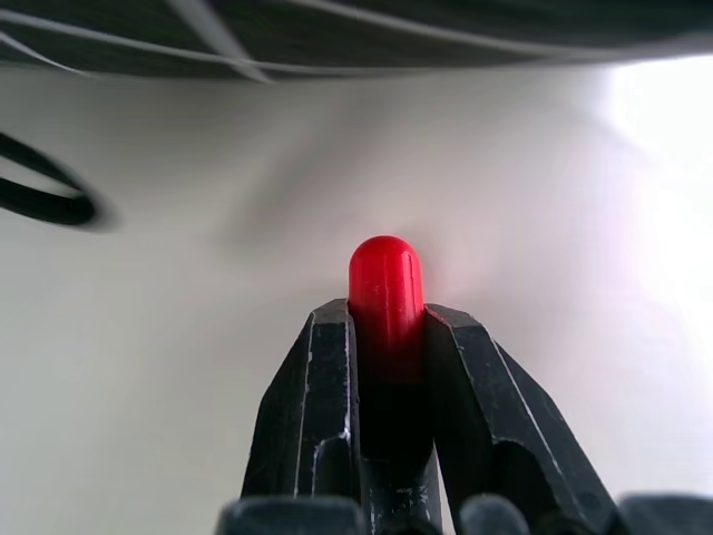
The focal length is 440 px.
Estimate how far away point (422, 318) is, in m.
0.091
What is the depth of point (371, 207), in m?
0.117
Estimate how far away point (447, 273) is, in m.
0.112
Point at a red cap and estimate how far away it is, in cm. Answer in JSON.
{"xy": [387, 311], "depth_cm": 8.9}
